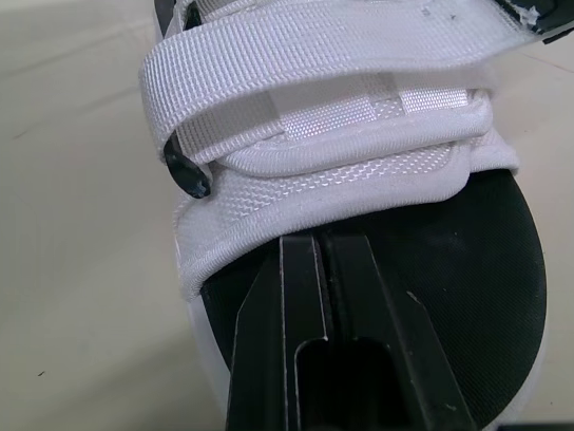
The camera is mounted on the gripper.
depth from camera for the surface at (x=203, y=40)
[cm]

Approximately 9.3 centimeters

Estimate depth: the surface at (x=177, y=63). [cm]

Approximately 9.1 centimeters

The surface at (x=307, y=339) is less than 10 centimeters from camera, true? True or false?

True

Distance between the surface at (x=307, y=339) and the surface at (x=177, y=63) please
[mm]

Approximately 66 millimeters

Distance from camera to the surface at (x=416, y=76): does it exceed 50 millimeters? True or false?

True

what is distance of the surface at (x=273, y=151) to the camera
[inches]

Approximately 3.7 inches

